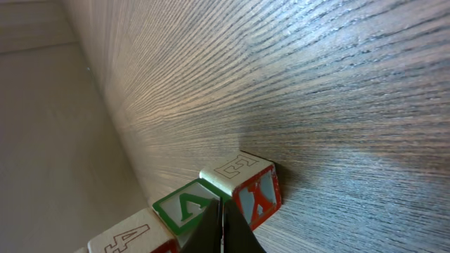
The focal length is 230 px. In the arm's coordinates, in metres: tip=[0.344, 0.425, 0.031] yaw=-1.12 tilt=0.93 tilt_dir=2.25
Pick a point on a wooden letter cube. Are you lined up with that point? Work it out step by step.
Wooden letter cube: pixel (241, 174)
Spot straight below the gripper: (285, 167)
Gap right in the picture ≈ -0.012 m
Gap up in the picture ≈ -0.003 m
Picture right, in the arm's axes = (cos(yaw), sin(yaw)) = (cos(-1.12), sin(-1.12)) = (0.436, -0.900)
Picture up, in the arm's axes = (-sin(yaw), cos(yaw)) = (0.900, 0.436)
Move = gap right · picture right + gap up · picture up = -0.012 · (0.436, -0.900) + (-0.003) · (0.900, 0.436) = (-0.008, 0.009) m
Target = tip + move = (0.344, 0.425) + (-0.008, 0.009) = (0.336, 0.434) m
Distance to move = √((-0.008)² + 0.009²) = 0.012 m
Lined up (within 0.02 m)? 0.012 < 0.02, so yes
